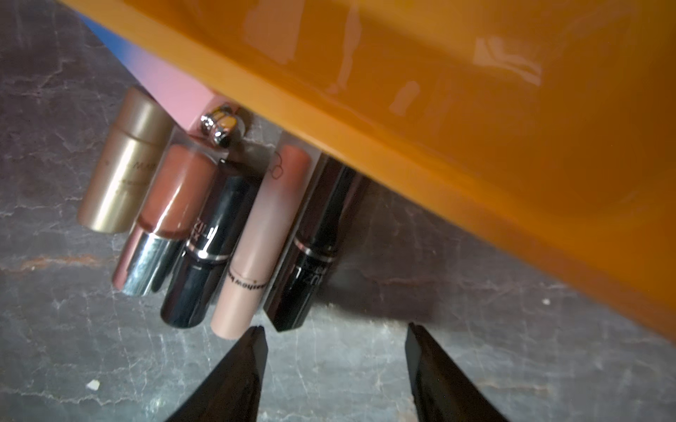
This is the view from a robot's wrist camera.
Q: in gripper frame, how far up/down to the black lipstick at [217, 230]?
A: Up: 0.033 m
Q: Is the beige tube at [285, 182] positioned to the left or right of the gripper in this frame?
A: Left
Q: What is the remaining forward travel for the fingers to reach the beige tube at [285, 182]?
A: 0.029 m
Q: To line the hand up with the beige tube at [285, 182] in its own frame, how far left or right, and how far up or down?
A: Left: 0.021 m / up: 0.052 m
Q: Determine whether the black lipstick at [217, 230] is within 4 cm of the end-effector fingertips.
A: No
